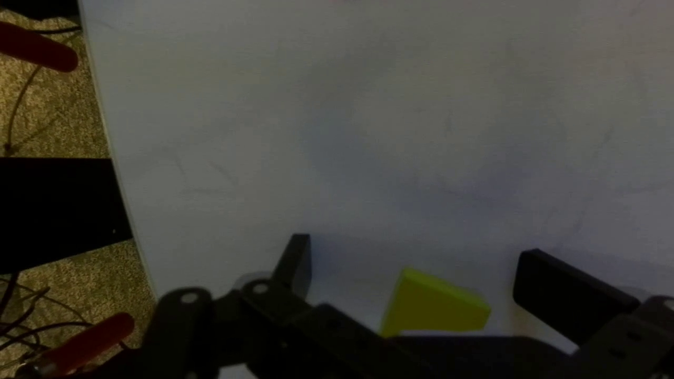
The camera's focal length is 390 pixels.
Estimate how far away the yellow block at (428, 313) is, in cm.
14.2
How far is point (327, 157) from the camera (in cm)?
15.3
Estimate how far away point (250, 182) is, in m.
0.16
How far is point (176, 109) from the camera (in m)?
0.16
